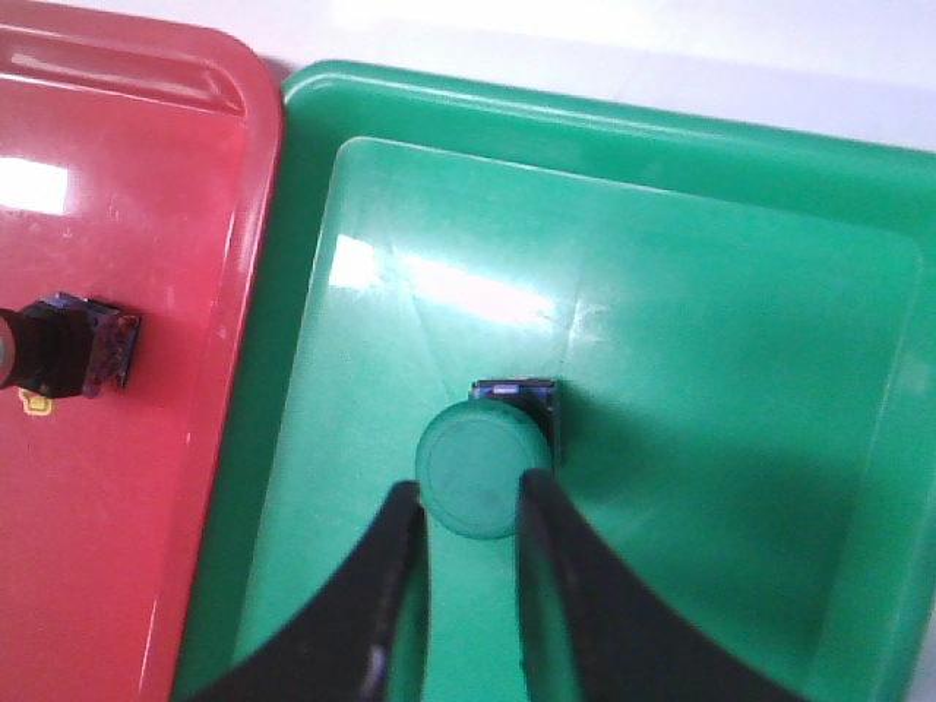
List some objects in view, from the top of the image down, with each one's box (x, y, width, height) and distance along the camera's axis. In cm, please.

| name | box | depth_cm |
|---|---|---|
| red tray | [0, 0, 281, 702] | 30.1 |
| green tray | [176, 63, 760, 639] | 25.5 |
| green round cap | [415, 399, 136, 139] | 19.6 |

